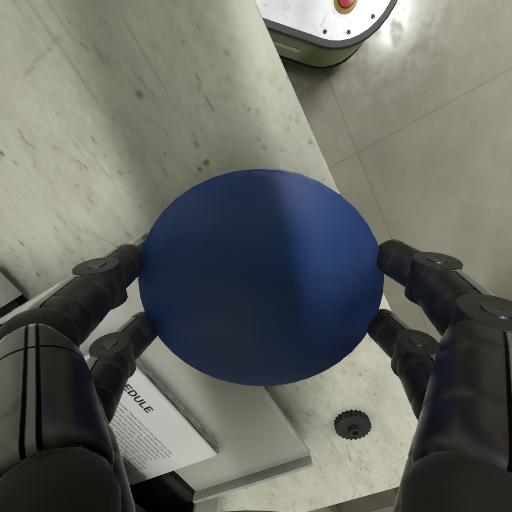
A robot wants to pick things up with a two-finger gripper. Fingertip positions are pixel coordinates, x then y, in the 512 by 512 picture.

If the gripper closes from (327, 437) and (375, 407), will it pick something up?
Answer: Yes

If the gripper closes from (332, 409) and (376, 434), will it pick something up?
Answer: Yes

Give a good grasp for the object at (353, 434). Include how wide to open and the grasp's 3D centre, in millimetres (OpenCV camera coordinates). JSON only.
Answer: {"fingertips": [[324, 430], [381, 418]], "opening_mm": 58, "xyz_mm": [98, 172, 280]}

